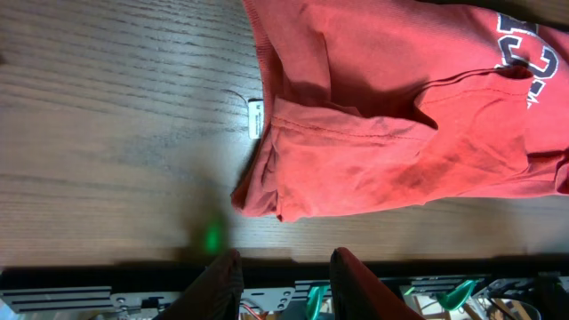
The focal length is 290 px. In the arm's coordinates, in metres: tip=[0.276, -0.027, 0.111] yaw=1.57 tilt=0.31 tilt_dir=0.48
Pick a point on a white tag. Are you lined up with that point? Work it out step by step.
White tag: at (255, 105)
Going straight down, the gripper lands at: (258, 85)
Gap right in the image ≈ -0.003 m
Gap up in the image ≈ -0.014 m
Image right, in the arm's axes = (cos(yaw), sin(yaw)) = (cos(1.57), sin(1.57)) = (0.001, 1.000)
Image up, in the arm's axes = (-sin(yaw), cos(yaw)) = (-1.000, 0.001)
Move = gap right × image right + gap up × image up = -0.003 × (0.001, 1.000) + (-0.014) × (-1.000, 0.001) = (0.014, -0.003) m
Goal = tip + move = (0.276, -0.027) + (0.014, -0.003) = (0.290, -0.030) m
Distance to move = √(0.014² + (-0.003)²) = 0.014 m
Lined up (within 0.02 m)? 0.014 < 0.02, so yes
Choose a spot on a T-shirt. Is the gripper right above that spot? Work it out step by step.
T-shirt: at (415, 88)
Going straight down, the gripper lands at: (258, 85)
Gap right in the image ≈ 0.100 m
Gap up in the image ≈ 0.001 m
Image right, in the arm's axes = (cos(yaw), sin(yaw)) = (cos(1.57), sin(1.57)) = (0.001, 1.000)
Image up, in the arm's axes = (-sin(yaw), cos(yaw)) = (-1.000, 0.001)
Move = gap right × image right + gap up × image up = 0.100 × (0.001, 1.000) + 0.001 × (-1.000, 0.001) = (-0.001, 0.100) m
Goal = tip + move = (0.276, -0.027) + (-0.001, 0.100) = (0.275, 0.073) m
Distance to move = √((-0.001)² + 0.100²) = 0.100 m
Lined up (within 0.02 m)? 0.100 ≥ 0.02, so no
